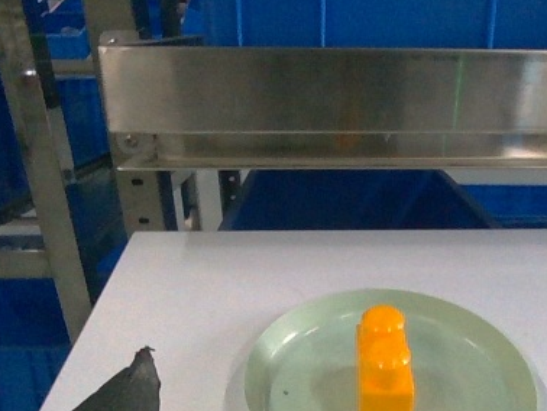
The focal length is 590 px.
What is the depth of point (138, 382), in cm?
9.6
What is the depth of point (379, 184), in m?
1.08
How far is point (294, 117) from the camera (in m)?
0.48
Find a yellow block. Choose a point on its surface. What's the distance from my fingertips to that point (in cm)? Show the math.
Where the fingertips would meet: pixel (389, 390), depth ≈ 10.0 cm
Yellow block: pixel (384, 356), depth ≈ 32.3 cm
Forward = object depth - fingertip depth = 32.3 - 10.0 = 22.3 cm
Right of the fingertips ≈ 1.7 cm
Down from the fingertips ≈ 3.2 cm
Straight-line distance = √(forward² + right² + down²) = √(22.3² + 1.7² + 3.2²) = 22.6 cm
